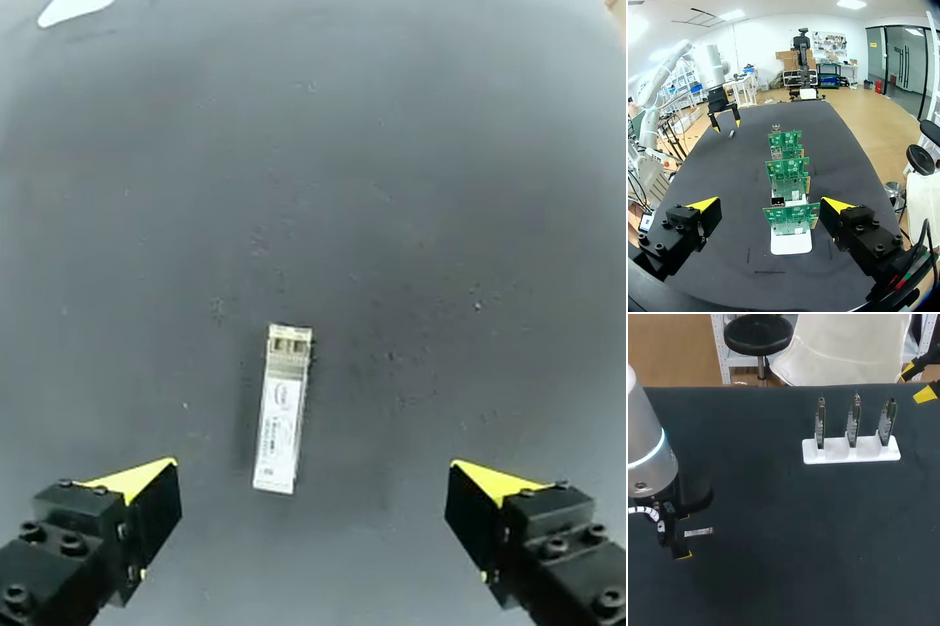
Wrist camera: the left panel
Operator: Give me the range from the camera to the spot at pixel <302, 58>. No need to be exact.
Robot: 14 centimetres.
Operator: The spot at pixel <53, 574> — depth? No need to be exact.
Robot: 4 centimetres or so.
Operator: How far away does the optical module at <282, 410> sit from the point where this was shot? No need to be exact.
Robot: Close to 12 centimetres.
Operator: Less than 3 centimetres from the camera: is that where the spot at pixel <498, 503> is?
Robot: no
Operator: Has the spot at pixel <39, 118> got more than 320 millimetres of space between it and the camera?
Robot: no
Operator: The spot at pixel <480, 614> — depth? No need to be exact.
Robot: The camera is 10 centimetres from the spot at pixel <480, 614>.
